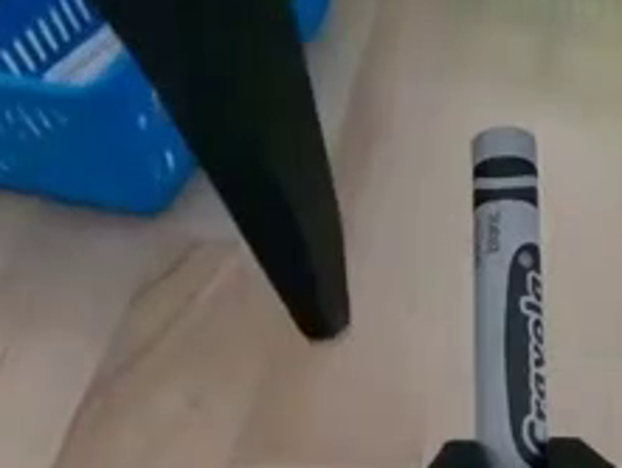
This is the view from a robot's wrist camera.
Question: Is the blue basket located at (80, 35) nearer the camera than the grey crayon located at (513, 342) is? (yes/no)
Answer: no

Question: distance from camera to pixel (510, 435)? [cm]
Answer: 10.1 cm

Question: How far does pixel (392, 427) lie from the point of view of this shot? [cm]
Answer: 21.5 cm

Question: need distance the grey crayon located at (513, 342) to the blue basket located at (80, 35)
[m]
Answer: 0.304 m

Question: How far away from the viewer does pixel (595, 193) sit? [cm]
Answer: 26.0 cm

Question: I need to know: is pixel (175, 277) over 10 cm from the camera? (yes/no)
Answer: yes

